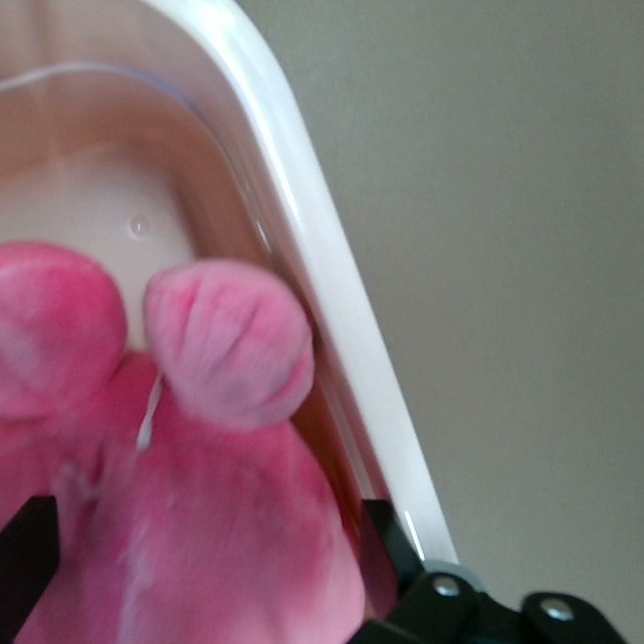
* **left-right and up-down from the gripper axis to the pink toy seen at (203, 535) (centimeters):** 0.4 left; 0.5 down
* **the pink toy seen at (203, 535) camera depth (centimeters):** 15.9
